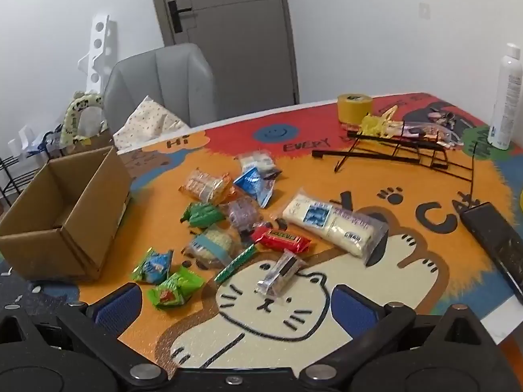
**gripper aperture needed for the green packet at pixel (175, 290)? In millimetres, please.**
Around 33 millimetres.

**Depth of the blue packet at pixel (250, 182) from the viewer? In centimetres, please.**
Around 43 centimetres.

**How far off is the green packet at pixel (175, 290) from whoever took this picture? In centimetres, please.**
Around 31 centimetres.

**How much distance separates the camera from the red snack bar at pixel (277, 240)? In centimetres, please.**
Around 35 centimetres.

